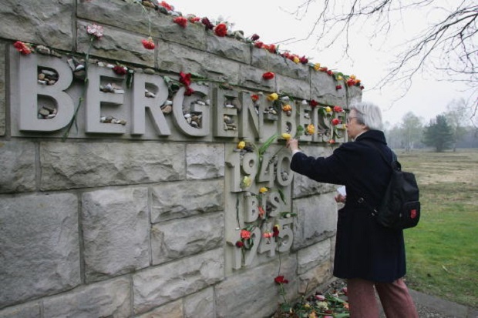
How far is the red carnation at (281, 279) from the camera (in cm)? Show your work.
Endpoints: (274, 280), (288, 280)
Physical size ≈ 13.6 cm
Size in the image = 288 − 274 = 14 px
Focal length ≈ 330 px
Distance from the camera = focal length × physical size / size in the image = 330 × 13.6 / 14 = 320.6 cm
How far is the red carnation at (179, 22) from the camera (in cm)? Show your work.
Endpoints: (173, 17), (187, 24)
Physical size ≈ 9.9 cm
Size in the image = √((187 − 173)² + (24 − 17)²) = 16 px
Distance from the camera = focal length × physical size / size in the image = 330 × 9.9 / 16 = 204.2 cm
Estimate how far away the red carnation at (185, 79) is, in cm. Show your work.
Endpoints: (185, 72), (185, 86)
Physical size ≈ 9.6 cm
Size in the image = 86 − 72 = 14 px
Distance from the camera = focal length × physical size / size in the image = 330 × 9.6 / 14 = 226.3 cm
